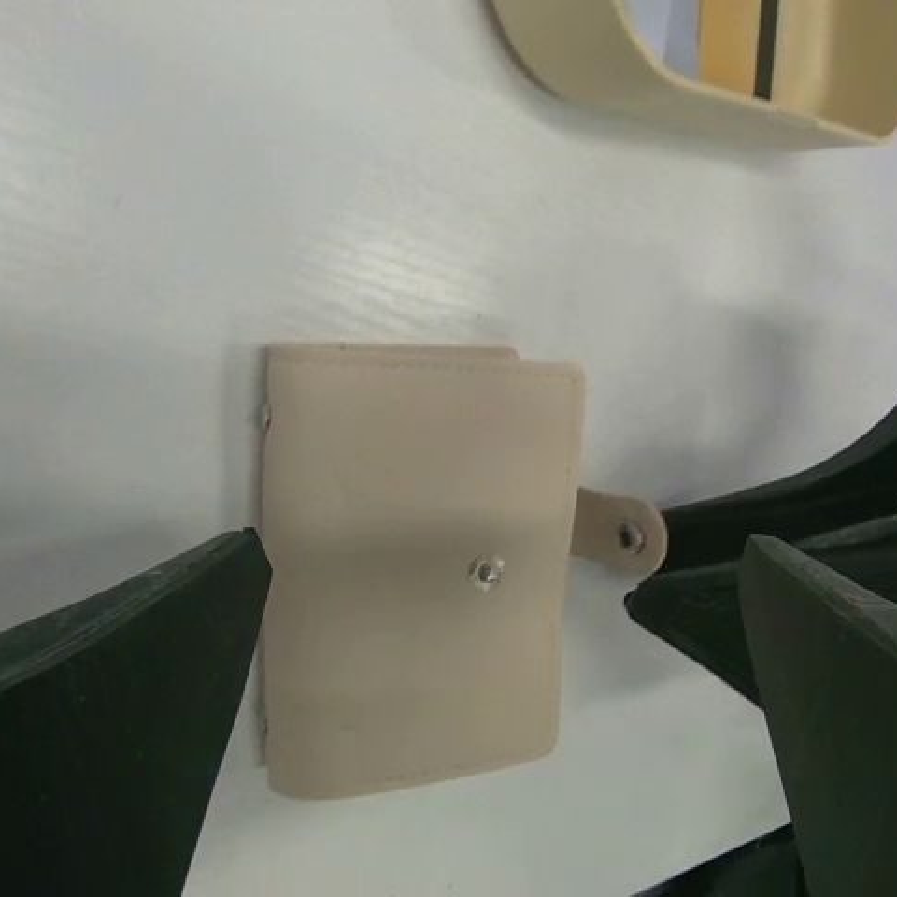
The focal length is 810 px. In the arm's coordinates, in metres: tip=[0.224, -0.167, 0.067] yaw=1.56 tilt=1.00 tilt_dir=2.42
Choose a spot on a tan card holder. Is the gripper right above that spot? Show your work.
Tan card holder: at (428, 509)
Where the gripper would land: (346, 496)
Gap right in the image ≈ 0.020 m
Gap up in the image ≈ -0.006 m
Image right, in the arm's axes = (cos(yaw), sin(yaw)) = (cos(1.56), sin(1.56)) = (0.011, 1.000)
Image up, in the arm's axes = (-sin(yaw), cos(yaw)) = (-1.000, 0.011)
Move = gap right × image right + gap up × image up = 0.020 × (0.011, 1.000) + (-0.006) × (-1.000, 0.011) = (0.006, 0.020) m
Target = tip + move = (0.224, -0.167) + (0.006, 0.020) = (0.230, -0.147) m
Length of the move = √(0.006² + 0.020²) = 0.021 m
Lined up (within 0.02 m)? 0.021 ≥ 0.02, so no
